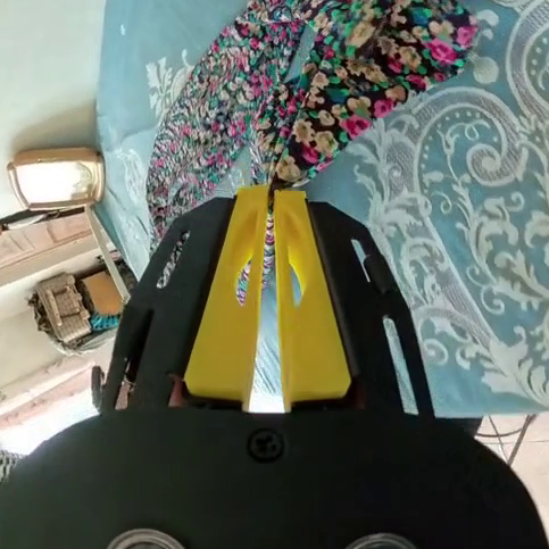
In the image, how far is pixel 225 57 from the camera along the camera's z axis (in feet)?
0.933

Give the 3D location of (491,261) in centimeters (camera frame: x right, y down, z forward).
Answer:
(15.6, -0.2, 20.2)

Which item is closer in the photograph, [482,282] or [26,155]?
[482,282]

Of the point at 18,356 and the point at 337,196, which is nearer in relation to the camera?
the point at 337,196

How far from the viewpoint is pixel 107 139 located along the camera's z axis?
79.3cm

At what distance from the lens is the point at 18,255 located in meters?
1.635

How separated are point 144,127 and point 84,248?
5.922ft

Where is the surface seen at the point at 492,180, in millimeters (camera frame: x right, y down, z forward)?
(143, -54, 175)

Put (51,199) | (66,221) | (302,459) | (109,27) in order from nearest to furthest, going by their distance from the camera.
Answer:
1. (302,459)
2. (109,27)
3. (51,199)
4. (66,221)

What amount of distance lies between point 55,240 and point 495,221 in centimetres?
218.7

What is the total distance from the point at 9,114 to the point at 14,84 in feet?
0.363

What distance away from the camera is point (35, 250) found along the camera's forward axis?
1.728 meters

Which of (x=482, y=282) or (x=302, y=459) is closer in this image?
(x=302, y=459)

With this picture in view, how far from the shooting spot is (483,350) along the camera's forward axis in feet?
0.781

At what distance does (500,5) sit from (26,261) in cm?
244.9

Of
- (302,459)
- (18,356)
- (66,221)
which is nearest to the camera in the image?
(302,459)

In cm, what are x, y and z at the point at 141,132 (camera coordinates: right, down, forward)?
(-27.6, -28.1, 57.7)

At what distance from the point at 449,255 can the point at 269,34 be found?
0.797 ft

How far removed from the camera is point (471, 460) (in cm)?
5.0

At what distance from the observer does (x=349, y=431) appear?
54mm

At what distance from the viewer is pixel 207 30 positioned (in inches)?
11.80

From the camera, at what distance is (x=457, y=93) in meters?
0.163

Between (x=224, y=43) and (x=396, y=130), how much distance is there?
0.208 m
